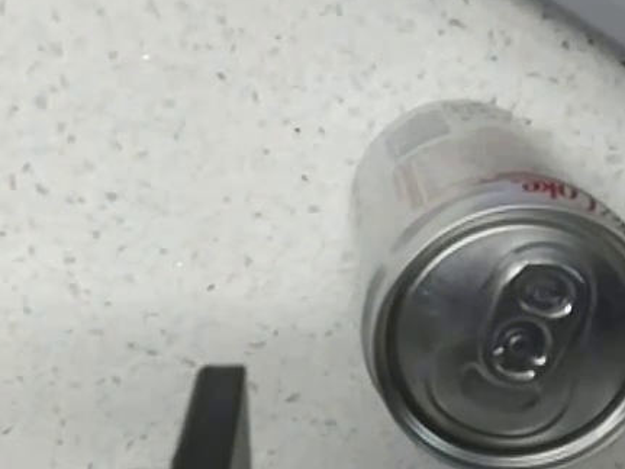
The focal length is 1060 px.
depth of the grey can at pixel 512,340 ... 0.19 metres.
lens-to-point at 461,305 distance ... 0.19 metres.
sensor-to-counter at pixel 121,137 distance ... 0.29 metres.
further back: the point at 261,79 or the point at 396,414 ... The point at 261,79.
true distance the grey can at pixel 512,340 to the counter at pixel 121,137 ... 0.14 metres.
